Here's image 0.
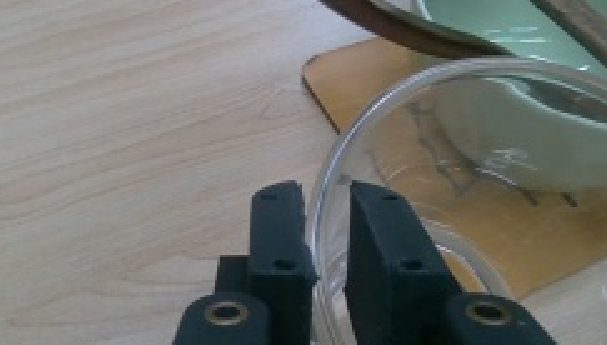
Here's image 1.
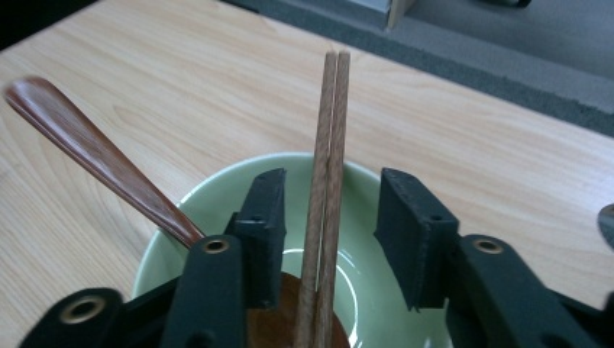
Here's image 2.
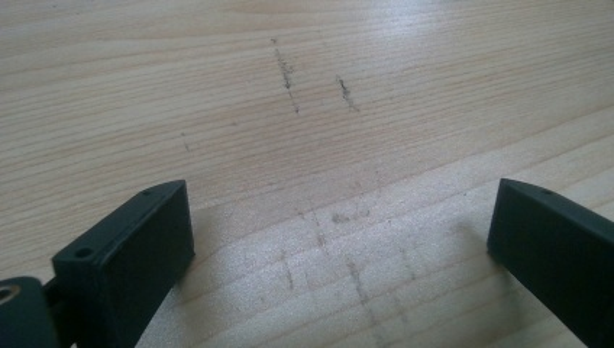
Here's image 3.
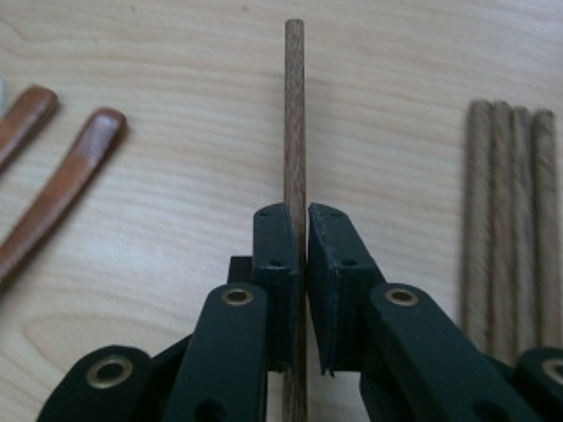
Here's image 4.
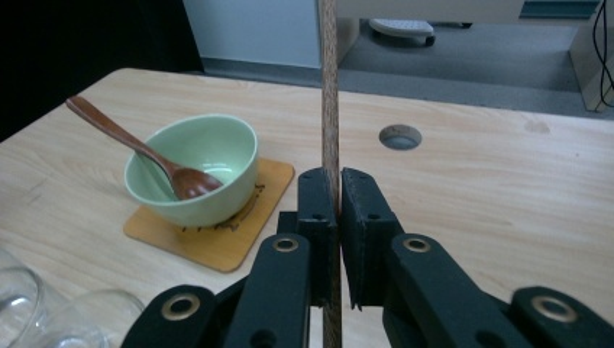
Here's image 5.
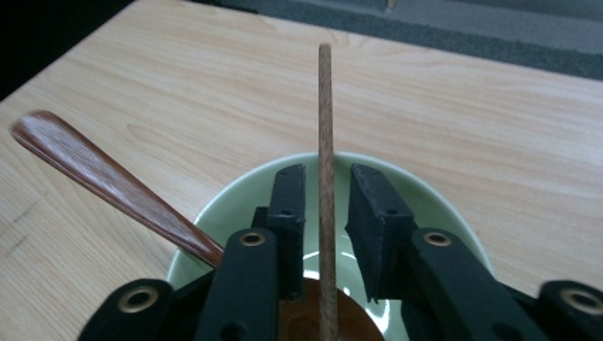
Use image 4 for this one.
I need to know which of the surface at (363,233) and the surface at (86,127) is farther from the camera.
It would be the surface at (86,127).
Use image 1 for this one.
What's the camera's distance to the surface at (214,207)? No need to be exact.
It's roughly 6 in from the lens.
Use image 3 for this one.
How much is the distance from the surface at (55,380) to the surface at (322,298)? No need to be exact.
That's roughly 3 in.
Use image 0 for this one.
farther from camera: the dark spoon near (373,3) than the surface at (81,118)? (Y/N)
N
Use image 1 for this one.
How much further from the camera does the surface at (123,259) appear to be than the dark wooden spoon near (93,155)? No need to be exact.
3 in, approximately.
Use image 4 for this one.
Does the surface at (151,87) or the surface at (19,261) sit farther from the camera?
Probably the surface at (151,87).
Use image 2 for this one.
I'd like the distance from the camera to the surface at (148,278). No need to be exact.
Roughly 3 in from the viewpoint.
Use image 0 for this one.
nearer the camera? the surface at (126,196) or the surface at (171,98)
The surface at (126,196), it seems.
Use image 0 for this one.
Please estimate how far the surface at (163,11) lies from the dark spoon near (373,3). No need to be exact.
About 7 in.
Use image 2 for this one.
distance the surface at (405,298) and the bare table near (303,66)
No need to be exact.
Roughly 4 in.
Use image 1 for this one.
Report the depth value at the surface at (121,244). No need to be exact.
Approximately 8 in.
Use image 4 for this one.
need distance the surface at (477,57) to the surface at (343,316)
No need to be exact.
About 72 in.
